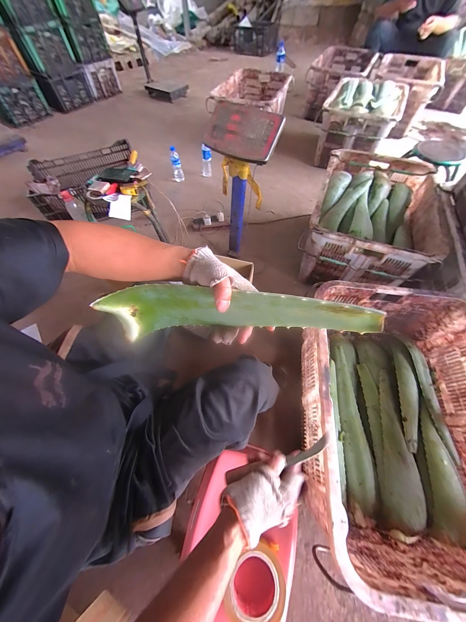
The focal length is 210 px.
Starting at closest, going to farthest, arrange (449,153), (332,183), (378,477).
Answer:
(378,477), (332,183), (449,153)

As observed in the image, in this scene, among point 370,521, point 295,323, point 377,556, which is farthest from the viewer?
point 370,521

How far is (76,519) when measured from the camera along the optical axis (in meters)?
0.210

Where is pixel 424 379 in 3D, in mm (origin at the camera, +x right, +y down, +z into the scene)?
(640, 231, 709)

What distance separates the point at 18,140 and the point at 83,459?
2.798 m

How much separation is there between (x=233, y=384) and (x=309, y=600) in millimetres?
714

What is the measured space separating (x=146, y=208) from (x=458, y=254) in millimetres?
1227

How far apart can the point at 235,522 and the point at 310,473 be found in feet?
1.421

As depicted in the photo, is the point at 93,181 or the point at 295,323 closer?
the point at 295,323

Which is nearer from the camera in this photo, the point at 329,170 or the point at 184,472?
the point at 184,472

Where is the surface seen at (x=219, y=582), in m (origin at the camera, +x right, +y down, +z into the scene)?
(-0.015, 0.305, 0.238)

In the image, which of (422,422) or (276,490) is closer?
(276,490)

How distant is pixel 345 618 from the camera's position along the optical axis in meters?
0.578

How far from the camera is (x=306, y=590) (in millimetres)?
603

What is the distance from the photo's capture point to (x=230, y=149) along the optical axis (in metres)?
0.699

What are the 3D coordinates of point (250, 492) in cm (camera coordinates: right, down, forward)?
(2.3, 23.7, 27.6)

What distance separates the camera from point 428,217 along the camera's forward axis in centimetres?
90.9

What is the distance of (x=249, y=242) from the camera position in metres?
1.337

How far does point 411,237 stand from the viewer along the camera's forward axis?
0.975 meters

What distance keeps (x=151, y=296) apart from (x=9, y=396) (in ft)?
0.671

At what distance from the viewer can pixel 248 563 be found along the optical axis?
0.475 meters

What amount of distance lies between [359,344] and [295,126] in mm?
2053

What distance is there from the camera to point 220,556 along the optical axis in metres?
0.246
